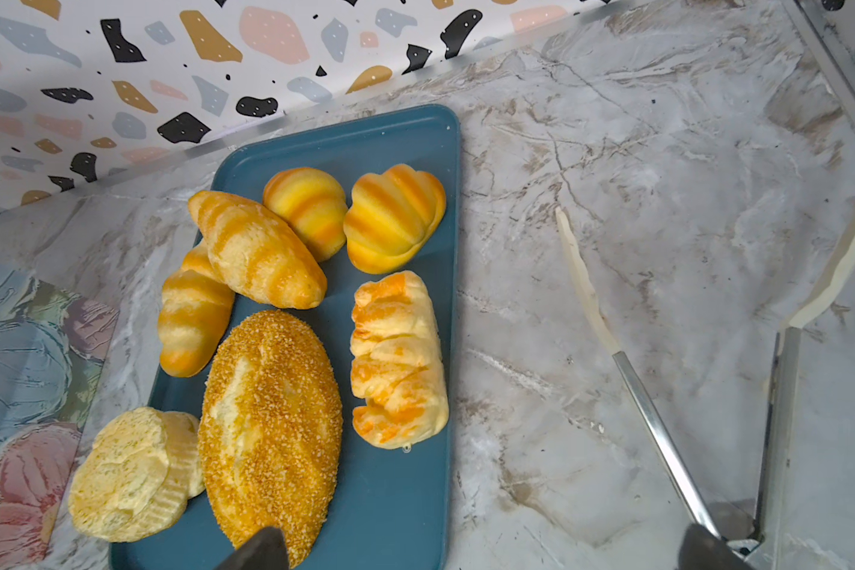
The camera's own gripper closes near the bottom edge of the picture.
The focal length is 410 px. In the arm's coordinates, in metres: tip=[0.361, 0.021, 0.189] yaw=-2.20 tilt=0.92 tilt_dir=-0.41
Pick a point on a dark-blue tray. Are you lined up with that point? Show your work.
Dark-blue tray: at (373, 568)
Where the gripper would land if lowered vertically: (553, 522)
Gap right in the image ≈ -0.117 m
Gap up in the image ≈ -0.026 m
Image right, in the arm's axes = (cos(yaw), sin(yaw)) = (cos(-2.20), sin(-2.20)) = (-0.589, -0.808)
Image up, in the arm's axes = (-sin(yaw), cos(yaw)) = (0.808, -0.589)
Move = gap right * image right + gap up * image up = -0.117 * (-0.589, -0.808) + (-0.026) * (0.808, -0.589) = (0.048, 0.110) m
Target = tip + move = (0.361, 0.021) + (0.048, 0.110) = (0.409, 0.131) m
Distance to move = sqrt(0.048^2 + 0.110^2) = 0.120 m
Lined up (within 0.02 m)? 0.120 >= 0.02, so no
